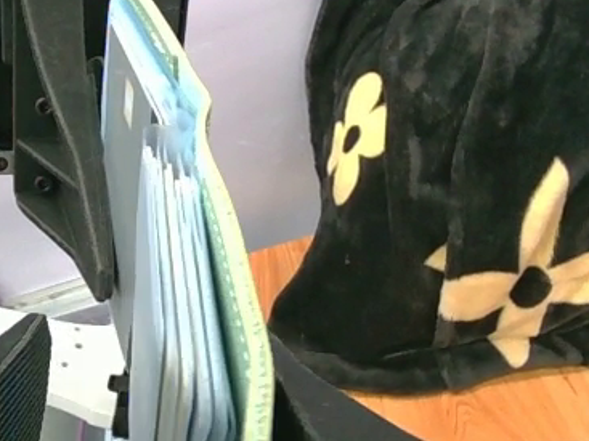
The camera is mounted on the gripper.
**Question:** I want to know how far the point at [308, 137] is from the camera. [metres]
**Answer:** 0.768

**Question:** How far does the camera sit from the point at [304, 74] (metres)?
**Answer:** 0.725

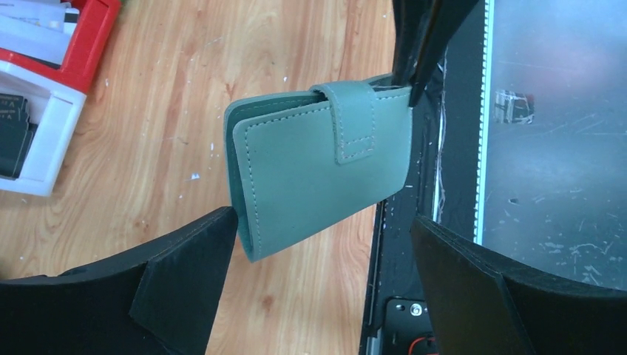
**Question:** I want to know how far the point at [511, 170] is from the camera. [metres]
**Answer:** 0.417

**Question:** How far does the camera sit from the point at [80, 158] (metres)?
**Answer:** 0.372

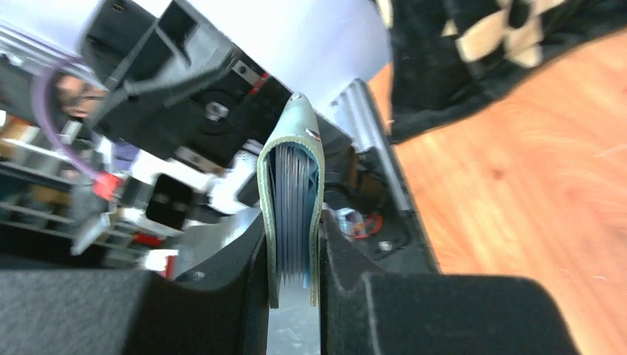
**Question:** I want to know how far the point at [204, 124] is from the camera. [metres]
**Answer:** 0.244

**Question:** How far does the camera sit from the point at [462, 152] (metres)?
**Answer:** 0.434

